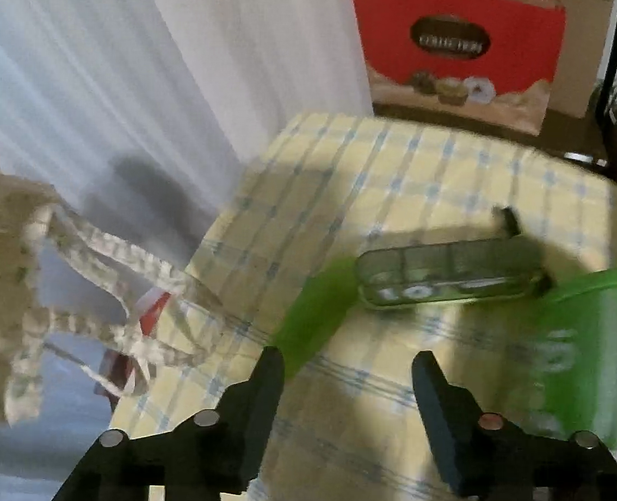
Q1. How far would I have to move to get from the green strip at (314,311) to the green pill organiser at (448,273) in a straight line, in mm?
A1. It's about 87 millimeters.

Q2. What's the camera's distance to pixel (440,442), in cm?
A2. The camera is 7.3 centimeters from pixel (440,442).

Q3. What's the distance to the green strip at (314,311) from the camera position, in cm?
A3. It's roughly 20.8 centimeters from the lens.

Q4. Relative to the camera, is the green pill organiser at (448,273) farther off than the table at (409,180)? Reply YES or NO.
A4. NO

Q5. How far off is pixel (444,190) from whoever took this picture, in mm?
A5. About 231 millimeters from the camera.

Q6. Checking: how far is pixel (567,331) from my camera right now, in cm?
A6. Roughly 9.9 centimeters.

